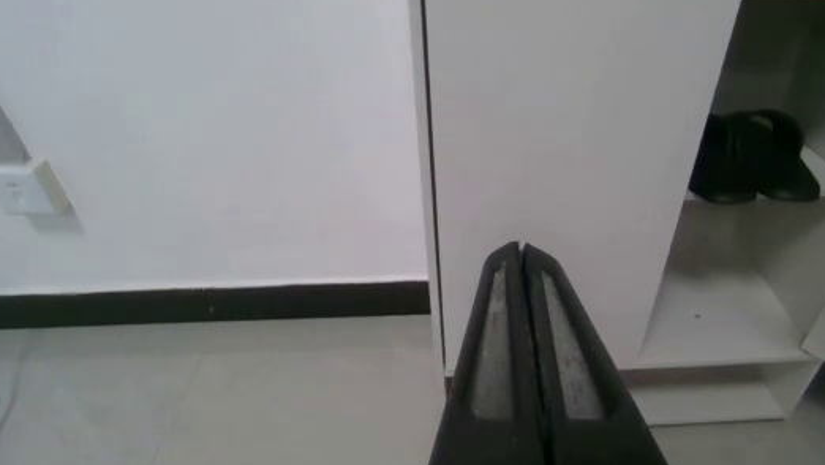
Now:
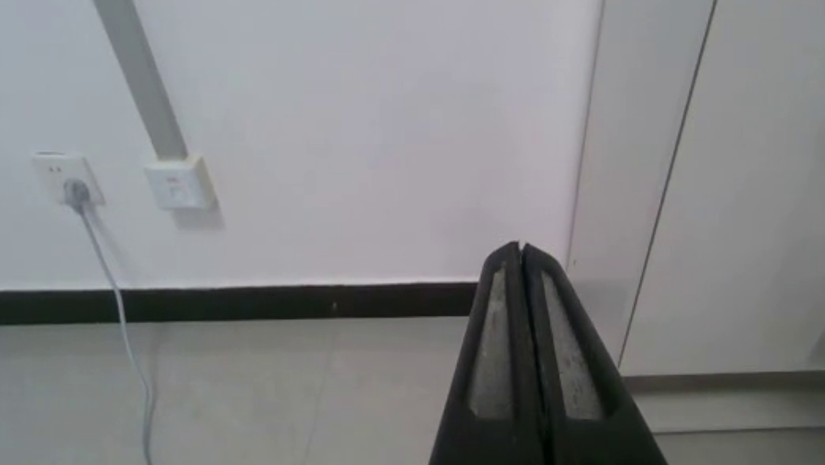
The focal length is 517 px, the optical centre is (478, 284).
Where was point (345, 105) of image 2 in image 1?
[177, 109]
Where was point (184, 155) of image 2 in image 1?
[25, 159]
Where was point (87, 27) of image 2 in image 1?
out of view
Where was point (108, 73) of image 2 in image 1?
out of view
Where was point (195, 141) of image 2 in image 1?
[35, 145]
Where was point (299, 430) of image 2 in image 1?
[148, 433]
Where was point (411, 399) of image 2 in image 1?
[266, 400]
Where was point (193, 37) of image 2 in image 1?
[9, 43]
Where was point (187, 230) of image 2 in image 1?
[42, 235]
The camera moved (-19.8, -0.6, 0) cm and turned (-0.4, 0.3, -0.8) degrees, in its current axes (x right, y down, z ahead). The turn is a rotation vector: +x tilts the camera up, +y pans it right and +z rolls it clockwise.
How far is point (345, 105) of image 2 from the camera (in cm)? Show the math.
Match in image 1: (177, 109)
Lens distortion: small
With the camera's turn undone = (177, 109) rotated by (0.4, -0.3, 0.8) degrees = (175, 100)
Disparity in x = 175 - 345 = -170 px
Pixels from centre = 175 - 478 = -303 px
Depth = (focal length * move right - pixels from centre * move ahead) / disparity = (517 * (-19.8) - (-303) * 0) / (-170) = (-10236.6 - 0) / (-170) = -10236.6 / (-170) = 60.2 cm
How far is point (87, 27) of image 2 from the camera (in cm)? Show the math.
Match in image 1: out of view, so can't triangulate
Estimated depth ~ 52.9 cm
